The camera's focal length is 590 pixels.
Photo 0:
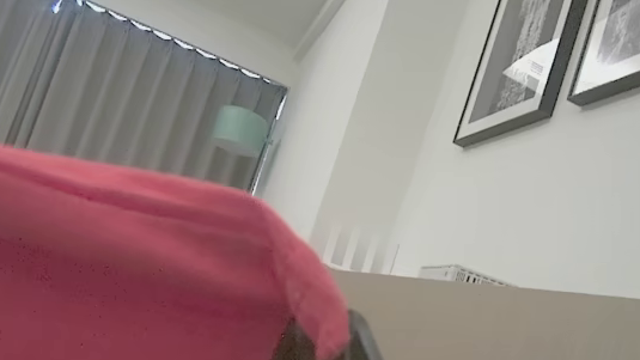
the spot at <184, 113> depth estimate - 3.85 metres
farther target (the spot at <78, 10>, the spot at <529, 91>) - The spot at <78, 10>
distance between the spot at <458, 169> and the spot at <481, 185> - 0.17 metres
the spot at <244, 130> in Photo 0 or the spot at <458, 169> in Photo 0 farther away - The spot at <244, 130> in Photo 0
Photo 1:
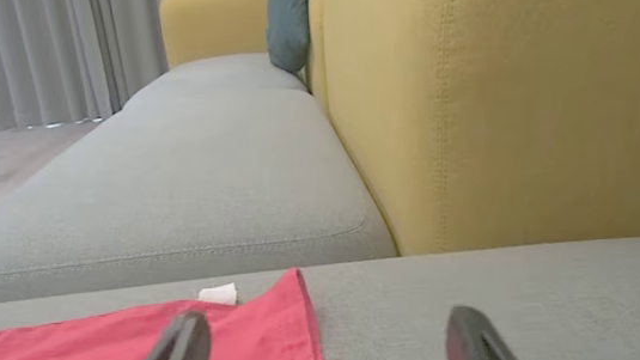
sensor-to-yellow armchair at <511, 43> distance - 0.56 metres
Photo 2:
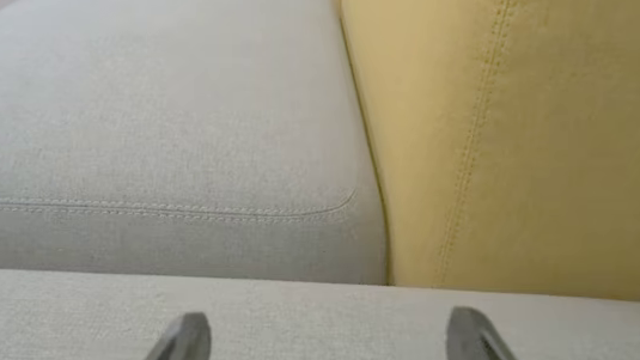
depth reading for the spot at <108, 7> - 0.89 metres
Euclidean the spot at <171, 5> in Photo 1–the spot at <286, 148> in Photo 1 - 2.19 metres
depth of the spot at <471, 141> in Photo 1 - 0.59 metres
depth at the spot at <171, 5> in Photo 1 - 2.90 metres
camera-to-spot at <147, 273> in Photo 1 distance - 0.63 metres
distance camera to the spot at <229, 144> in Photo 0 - 3.42 metres
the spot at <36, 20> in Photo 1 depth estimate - 3.61 metres
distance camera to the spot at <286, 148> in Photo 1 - 0.94 metres
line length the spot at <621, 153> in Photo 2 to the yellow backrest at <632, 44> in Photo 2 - 0.07 metres
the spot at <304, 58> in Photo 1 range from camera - 1.93 metres
